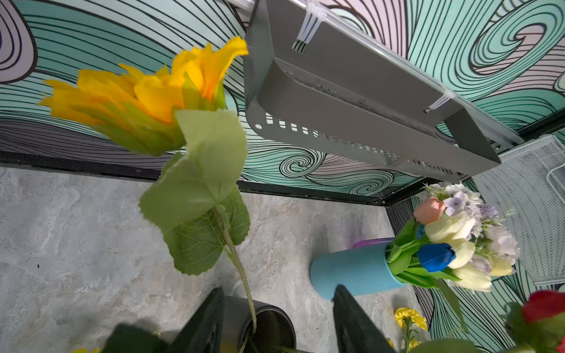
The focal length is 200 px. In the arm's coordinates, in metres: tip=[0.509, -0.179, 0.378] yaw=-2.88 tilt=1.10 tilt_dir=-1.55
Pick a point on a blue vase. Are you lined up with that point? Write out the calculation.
Blue vase: at (356, 267)
Going straight down, the gripper lands at: (195, 311)
Error right in the picture: about 0.270 m
Error up in the picture: about 0.068 m
Picture right, in the arm's axes = (cos(yaw), sin(yaw)) = (cos(-2.88), sin(-2.88)) = (-0.966, -0.259)
Picture up, in the arm's axes = (-sin(yaw), cos(yaw)) = (0.259, -0.966)
Move = error right * picture right + error up * picture up = 0.270 * (-0.966, -0.259) + 0.068 * (0.259, -0.966) = (-0.243, -0.136) m
Target = tip + move = (0.509, -0.179) + (-0.243, -0.136) = (0.266, -0.315) m
Length of the move = sqrt((-0.243)^2 + (-0.136)^2) = 0.278 m
Lined up (within 0.02 m)? 0.278 >= 0.02, so no
